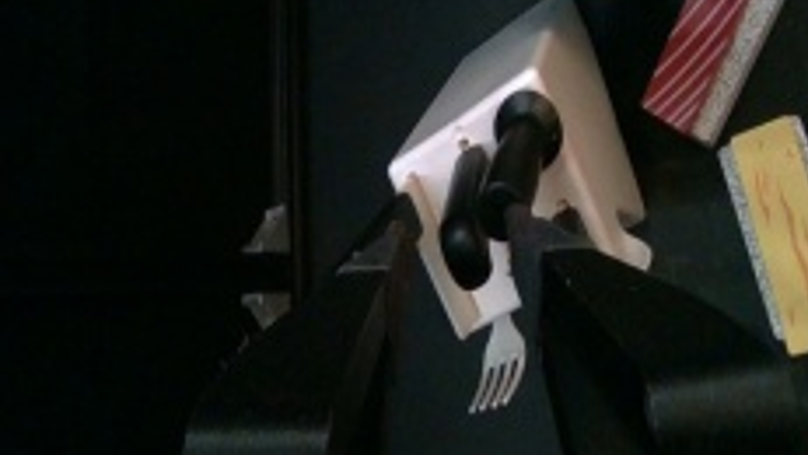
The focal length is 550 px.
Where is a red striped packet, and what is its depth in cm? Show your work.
Pixel: (729, 26)
Endpoints: (679, 20), (756, 53)
Span in the image = sqrt((756 - 679)^2 + (53 - 20)^2) = 84 px
True span: about 3.9 cm
Depth = focal length * true span / span in the image = 550 * 3.9 / 84 = 25.5 cm
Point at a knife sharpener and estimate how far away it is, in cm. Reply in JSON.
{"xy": [519, 176], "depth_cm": 16.2}
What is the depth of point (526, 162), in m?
0.169
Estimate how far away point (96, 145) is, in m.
0.312
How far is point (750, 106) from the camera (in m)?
0.277
